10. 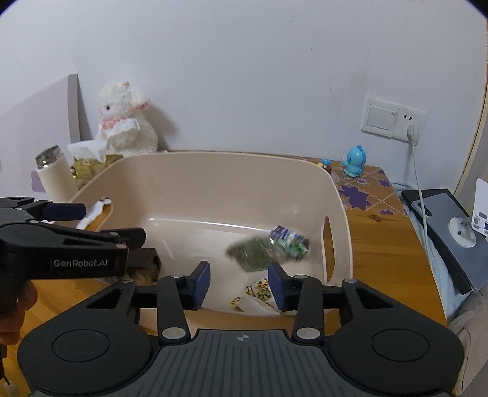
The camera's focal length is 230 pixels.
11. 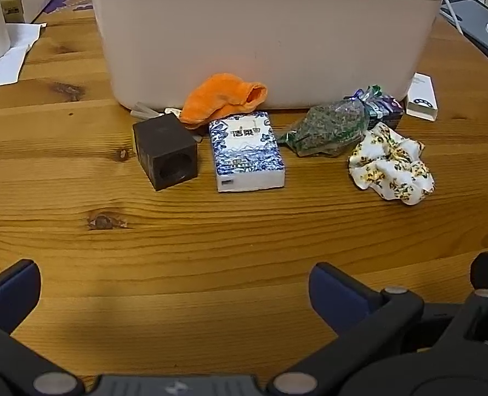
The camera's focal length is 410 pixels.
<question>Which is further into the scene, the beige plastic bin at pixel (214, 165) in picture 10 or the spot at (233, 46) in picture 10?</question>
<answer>I'd go with the spot at (233, 46) in picture 10.</answer>
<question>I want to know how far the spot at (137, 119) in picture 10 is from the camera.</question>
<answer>Roughly 464 mm from the viewpoint.</answer>
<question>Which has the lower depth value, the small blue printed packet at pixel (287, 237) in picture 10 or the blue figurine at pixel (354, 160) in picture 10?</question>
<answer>Looks like the small blue printed packet.</answer>
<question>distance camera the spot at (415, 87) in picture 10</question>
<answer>The depth is 361 mm.</answer>
